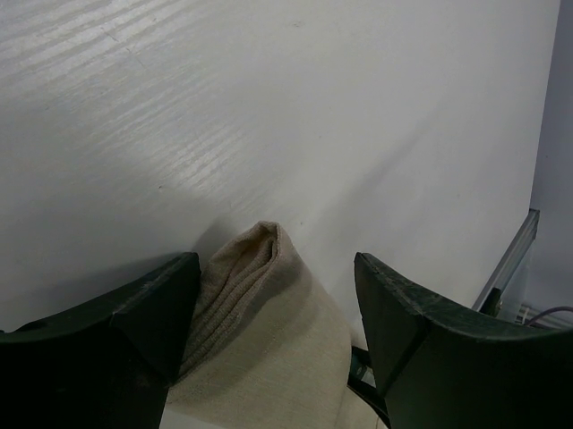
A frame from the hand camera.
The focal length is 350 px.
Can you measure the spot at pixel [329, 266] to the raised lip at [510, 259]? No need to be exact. 0.53 meters
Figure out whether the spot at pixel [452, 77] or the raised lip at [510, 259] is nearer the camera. the spot at pixel [452, 77]
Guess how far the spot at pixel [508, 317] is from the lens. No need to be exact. 0.75 meters
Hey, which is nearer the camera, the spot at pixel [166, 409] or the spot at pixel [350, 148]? the spot at pixel [166, 409]
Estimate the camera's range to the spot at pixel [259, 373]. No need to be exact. 0.15 meters
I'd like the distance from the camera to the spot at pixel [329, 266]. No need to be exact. 0.23 meters
